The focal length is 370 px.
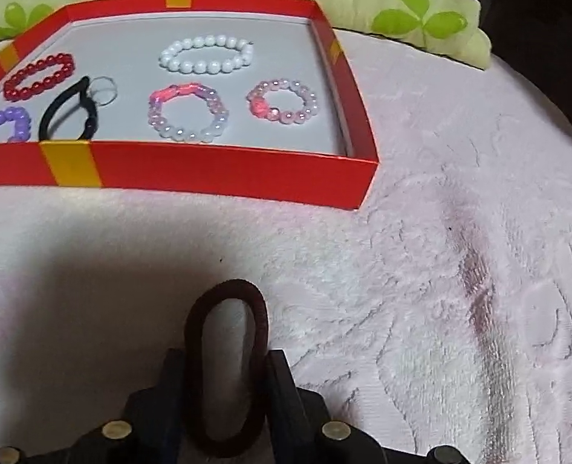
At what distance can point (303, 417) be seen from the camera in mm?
82

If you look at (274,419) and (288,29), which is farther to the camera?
(288,29)

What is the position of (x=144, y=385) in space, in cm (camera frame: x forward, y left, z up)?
(11.1, 4.7, -5.2)

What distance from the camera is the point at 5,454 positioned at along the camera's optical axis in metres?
0.05

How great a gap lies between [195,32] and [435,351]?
0.31m

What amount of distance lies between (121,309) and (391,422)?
10.9cm

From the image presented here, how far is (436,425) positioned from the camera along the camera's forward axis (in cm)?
11.9

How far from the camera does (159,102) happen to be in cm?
20.4

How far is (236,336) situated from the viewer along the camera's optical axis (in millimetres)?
129

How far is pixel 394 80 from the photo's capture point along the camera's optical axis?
0.973 ft

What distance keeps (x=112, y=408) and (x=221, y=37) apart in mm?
269

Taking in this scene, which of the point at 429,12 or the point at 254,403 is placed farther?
the point at 429,12

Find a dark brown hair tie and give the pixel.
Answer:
(196, 322)

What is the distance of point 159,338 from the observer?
0.405ft

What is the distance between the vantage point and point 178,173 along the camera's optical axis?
15.8 cm

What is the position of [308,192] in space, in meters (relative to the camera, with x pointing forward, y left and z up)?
(0.170, -0.010, 0.018)

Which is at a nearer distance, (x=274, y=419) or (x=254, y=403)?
(x=274, y=419)

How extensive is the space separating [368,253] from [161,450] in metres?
0.12
